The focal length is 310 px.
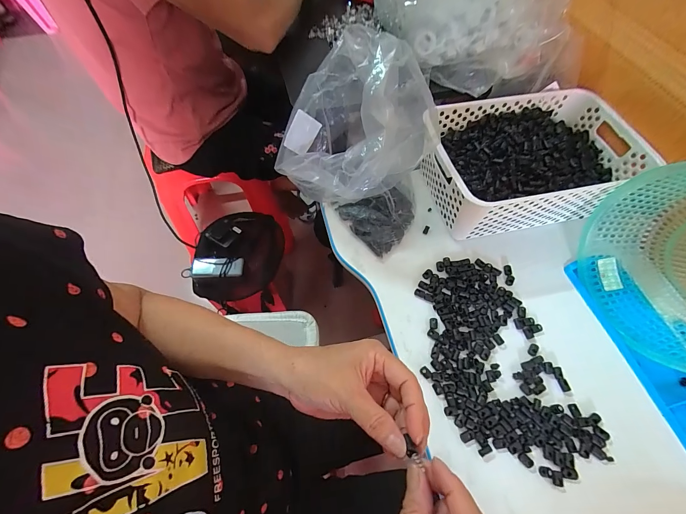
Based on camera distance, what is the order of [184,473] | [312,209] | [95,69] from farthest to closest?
1. [312,209]
2. [95,69]
3. [184,473]

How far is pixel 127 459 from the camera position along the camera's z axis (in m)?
0.200

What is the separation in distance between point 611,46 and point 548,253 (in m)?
0.376

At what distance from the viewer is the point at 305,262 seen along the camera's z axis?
1.199 m

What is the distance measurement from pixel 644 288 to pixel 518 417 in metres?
0.316

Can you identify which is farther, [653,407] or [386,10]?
[386,10]

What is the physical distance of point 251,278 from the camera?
79.6cm

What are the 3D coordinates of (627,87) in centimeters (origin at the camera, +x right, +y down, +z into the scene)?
(51.8, -30.9, 56.4)

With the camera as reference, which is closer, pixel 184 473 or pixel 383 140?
pixel 184 473

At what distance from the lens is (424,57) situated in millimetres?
556

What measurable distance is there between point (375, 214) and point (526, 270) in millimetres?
251

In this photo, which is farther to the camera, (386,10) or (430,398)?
(386,10)

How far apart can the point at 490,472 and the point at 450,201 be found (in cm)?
35.6

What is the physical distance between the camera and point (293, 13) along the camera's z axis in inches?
23.65

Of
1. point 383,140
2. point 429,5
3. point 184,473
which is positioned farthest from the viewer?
point 429,5

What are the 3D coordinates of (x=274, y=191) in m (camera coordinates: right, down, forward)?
(-0.230, -0.222, 1.048)

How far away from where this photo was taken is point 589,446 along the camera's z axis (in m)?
0.365

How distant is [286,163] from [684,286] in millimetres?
616

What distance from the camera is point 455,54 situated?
55.5 centimetres

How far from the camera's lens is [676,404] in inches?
15.98

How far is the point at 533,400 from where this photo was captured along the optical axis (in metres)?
0.388

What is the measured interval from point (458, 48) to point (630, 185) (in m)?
0.354

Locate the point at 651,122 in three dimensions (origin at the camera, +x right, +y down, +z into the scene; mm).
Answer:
(585, -254, 588)
